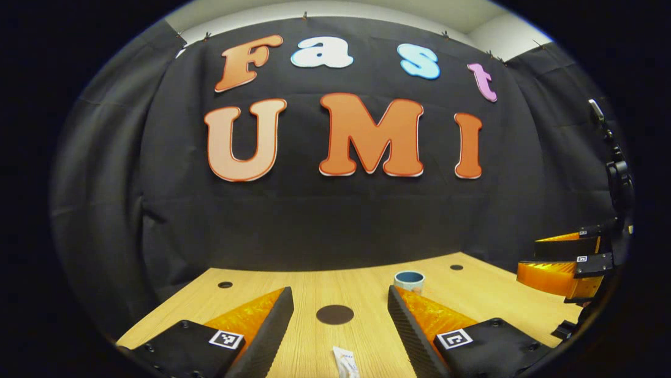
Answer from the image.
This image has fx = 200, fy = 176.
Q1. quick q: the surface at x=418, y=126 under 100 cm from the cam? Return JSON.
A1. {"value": true}

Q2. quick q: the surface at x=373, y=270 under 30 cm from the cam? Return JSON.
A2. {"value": false}

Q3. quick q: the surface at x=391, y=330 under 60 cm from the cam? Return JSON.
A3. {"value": true}

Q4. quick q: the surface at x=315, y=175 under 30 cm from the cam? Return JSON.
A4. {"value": false}

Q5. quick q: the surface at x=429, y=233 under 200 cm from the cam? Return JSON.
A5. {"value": true}

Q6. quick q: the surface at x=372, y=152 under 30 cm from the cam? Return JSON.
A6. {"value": false}

